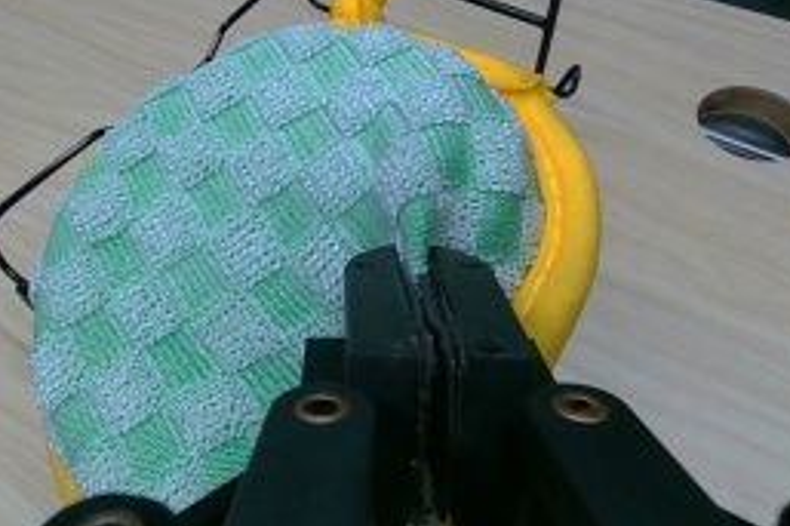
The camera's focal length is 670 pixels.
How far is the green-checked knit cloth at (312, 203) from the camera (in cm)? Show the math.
True span ≈ 10.4 cm
Endpoints: (38, 386), (488, 86)
Span in the image = √((488 - 38)² + (386 - 86)²) = 541 px
Distance = focal length · true span / span in the image = 670 · 10.4 / 541 = 12.9 cm
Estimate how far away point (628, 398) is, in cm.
24.0
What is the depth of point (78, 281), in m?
0.131
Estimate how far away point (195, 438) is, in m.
0.107
